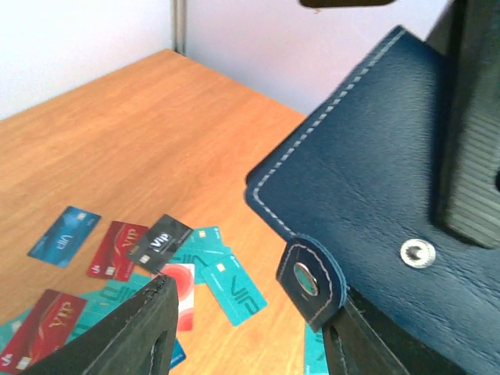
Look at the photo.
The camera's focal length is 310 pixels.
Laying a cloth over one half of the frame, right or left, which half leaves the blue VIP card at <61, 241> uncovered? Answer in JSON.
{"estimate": "right"}

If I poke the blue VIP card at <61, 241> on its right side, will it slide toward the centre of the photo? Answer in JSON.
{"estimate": "no"}

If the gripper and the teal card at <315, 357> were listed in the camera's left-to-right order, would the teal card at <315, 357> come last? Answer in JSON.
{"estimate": "yes"}

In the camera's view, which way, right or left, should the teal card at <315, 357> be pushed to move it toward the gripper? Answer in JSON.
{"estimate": "left"}

